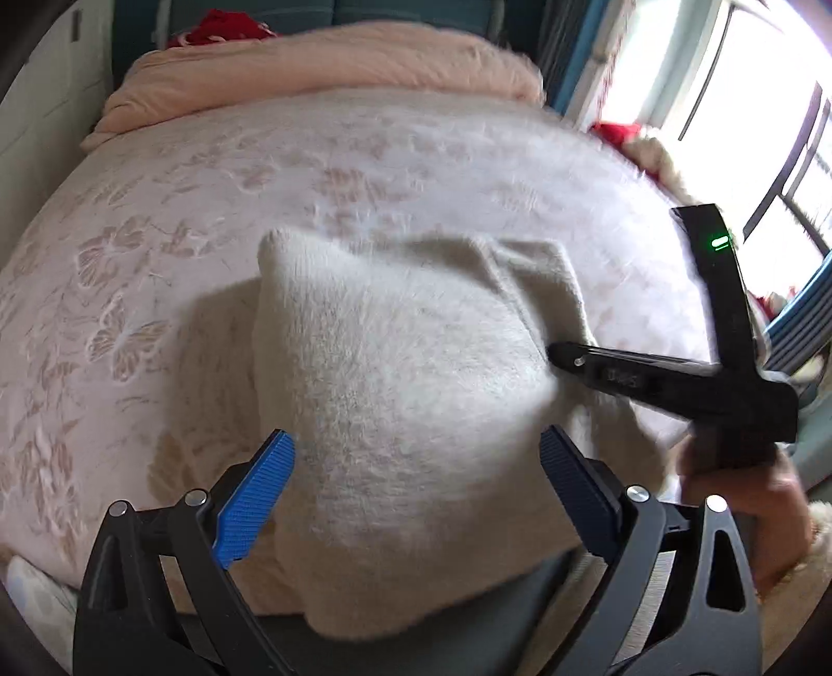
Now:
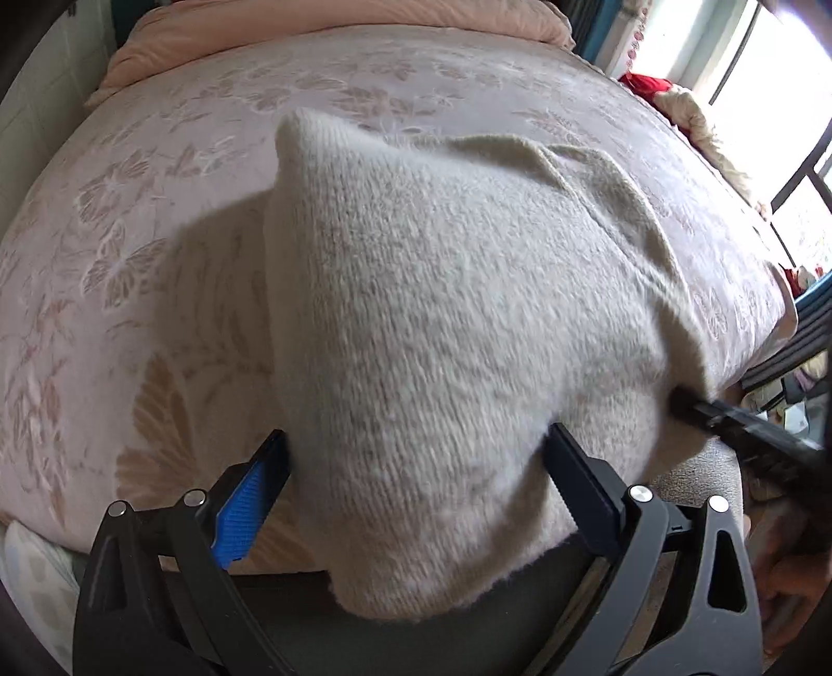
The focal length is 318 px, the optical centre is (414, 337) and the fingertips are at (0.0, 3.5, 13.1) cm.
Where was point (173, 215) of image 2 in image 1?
[171, 296]
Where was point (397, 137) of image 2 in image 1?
[361, 241]
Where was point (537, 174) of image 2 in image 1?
[478, 277]
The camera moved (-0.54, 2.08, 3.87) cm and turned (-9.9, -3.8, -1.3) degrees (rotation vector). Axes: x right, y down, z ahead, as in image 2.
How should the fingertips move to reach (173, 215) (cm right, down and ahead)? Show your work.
Match in image 1: (171, 296)
Lens distortion: too large to triangulate
Estimated depth ≈ 20.0 cm
Right of the camera ≈ -20.8 cm
Down from the camera ≈ -10.5 cm
Offset = (right, down, depth) − fingertips = (-20.8, -10.5, 20.0) − (0.0, 3.5, 13.1) = (-20.8, -14.0, 6.9) cm
Would closing now pinch that exact spot? no
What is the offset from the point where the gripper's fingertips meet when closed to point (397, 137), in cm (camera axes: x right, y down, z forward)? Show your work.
Match in image 1: (361, 241)
Lens distortion: too large to triangulate
Estimated depth ≈ 26.0 cm
Right of the camera ≈ -1.7 cm
Down from the camera ≈ -19.1 cm
Offset = (right, down, depth) − fingertips = (-1.7, -19.1, 26.0) − (0.0, 3.5, 13.1) = (-1.7, -22.6, 12.9) cm
Would closing now pinch that exact spot? no
